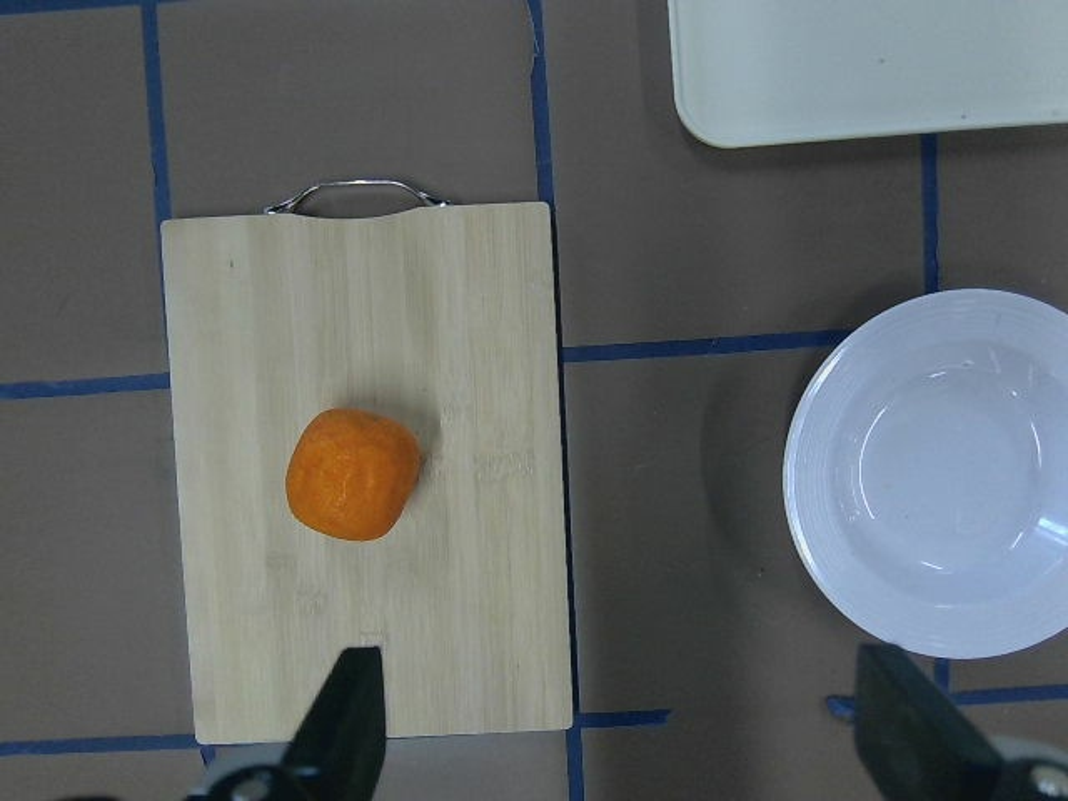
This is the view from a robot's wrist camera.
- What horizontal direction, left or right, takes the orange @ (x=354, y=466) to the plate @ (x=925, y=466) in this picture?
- Right.
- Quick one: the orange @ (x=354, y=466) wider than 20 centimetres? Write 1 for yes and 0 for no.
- 0
